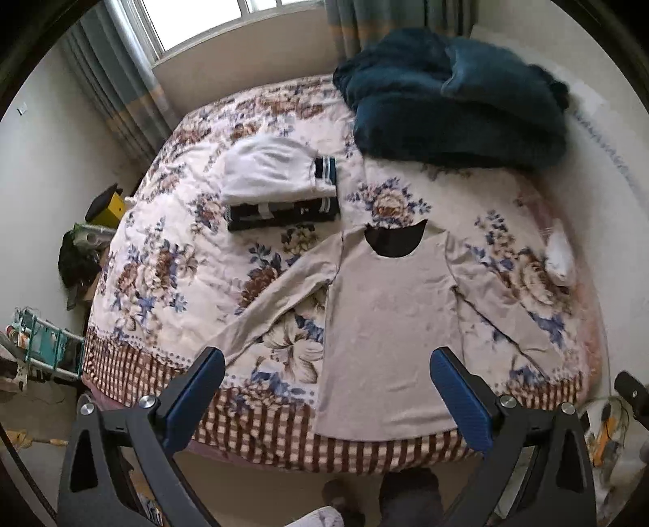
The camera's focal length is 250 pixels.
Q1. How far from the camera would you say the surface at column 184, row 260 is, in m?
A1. Around 0.613 m.

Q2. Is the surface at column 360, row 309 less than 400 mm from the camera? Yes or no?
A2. No

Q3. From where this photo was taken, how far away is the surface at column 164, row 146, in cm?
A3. About 101.9 cm.

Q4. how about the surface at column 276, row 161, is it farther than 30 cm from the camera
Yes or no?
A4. Yes

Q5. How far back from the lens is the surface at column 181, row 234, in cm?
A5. It's about 65.7 cm away.

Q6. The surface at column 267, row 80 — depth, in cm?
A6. Somewhere near 107.2 cm.

